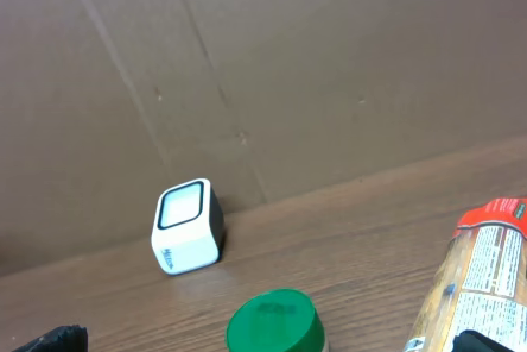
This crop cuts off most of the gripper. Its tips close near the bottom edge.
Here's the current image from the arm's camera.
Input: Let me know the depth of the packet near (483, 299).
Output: 0.258 m
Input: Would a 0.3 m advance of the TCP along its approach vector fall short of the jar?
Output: nope
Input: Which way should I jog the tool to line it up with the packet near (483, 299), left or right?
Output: right
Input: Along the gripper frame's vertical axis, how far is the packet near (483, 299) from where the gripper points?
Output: 0.093 m down
